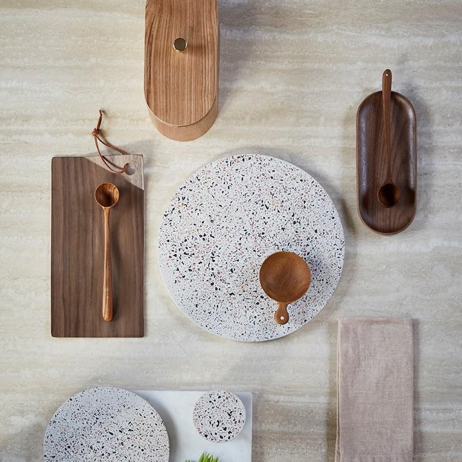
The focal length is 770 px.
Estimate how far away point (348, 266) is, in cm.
145.0
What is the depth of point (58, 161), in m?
1.447
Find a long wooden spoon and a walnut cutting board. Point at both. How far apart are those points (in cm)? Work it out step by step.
Long wooden spoon: pixel (388, 186), depth ≈ 143.9 cm
Walnut cutting board: pixel (90, 249), depth ≈ 143.8 cm
Difference in the image plane ≈ 57.3 cm
Depth difference = 143.9 - 143.8 = 0.1 cm
Distance = √(difference in the image plane² + depth difference²) = √(57.3² + 0.1²) = 57.3 cm
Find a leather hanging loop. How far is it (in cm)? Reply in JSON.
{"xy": [108, 145], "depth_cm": 145.0}
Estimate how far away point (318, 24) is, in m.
1.462
